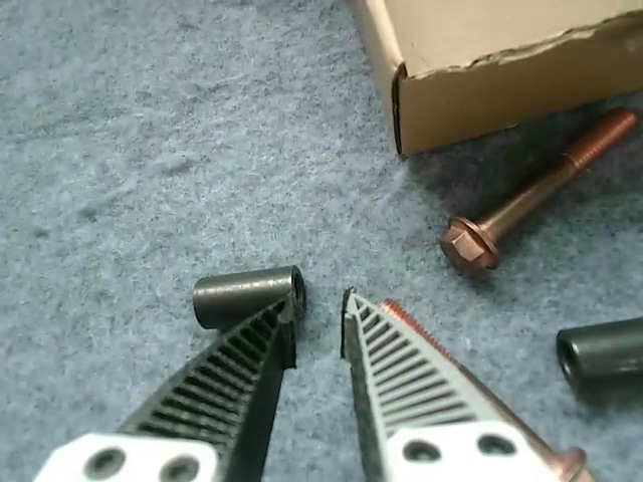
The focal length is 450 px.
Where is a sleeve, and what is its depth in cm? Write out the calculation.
Pixel: (236, 293)
Edges: (194, 306), (304, 290)
Apparent size = sqrt((304 - 194)**2 + (306 - 290)**2) = 111 px
Actual size ~ 3.6 cm
Depth = focal length * actual size / apparent size = 450 * 3.6 / 111 = 14.6 cm
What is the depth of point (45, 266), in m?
0.182
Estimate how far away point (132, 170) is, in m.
0.185
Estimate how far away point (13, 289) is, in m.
0.182
